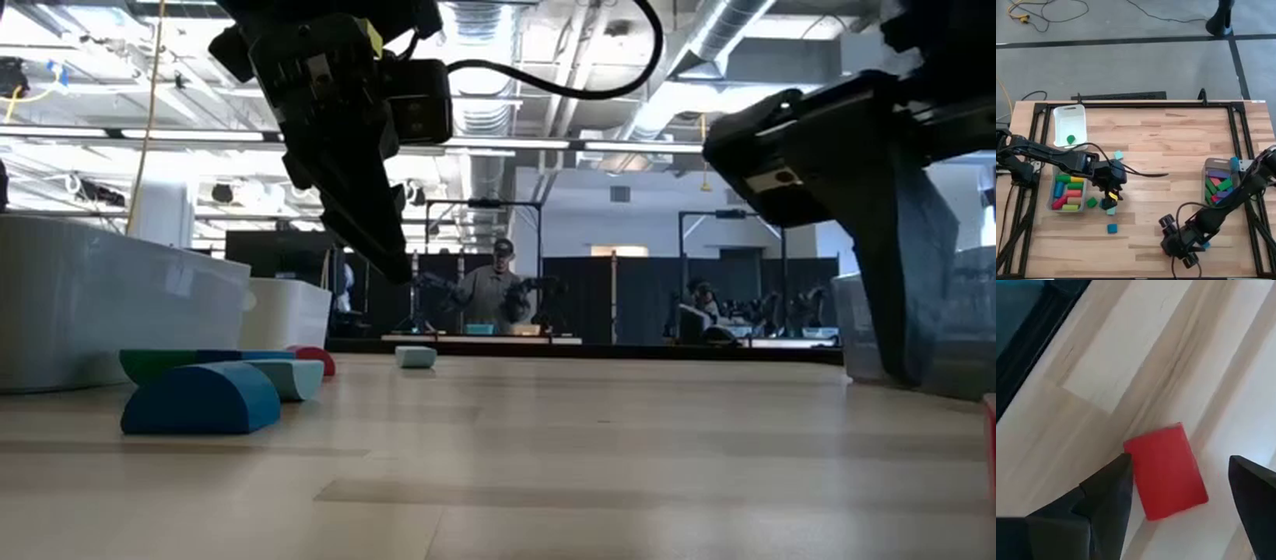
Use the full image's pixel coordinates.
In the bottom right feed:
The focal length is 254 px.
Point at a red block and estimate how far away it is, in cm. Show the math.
Location: (1166, 470)
Opposite edges: (1151, 430), (1178, 512)
Apparent size = sqrt((1178 - 1151)**2 + (512 - 430)**2) = 86 px
Actual size ~ 3.9 cm
Depth = focal length * actual size / apparent size = 254 * 3.9 / 86 = 11.5 cm
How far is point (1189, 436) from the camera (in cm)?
13.6
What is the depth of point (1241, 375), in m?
0.14
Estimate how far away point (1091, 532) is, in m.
0.06
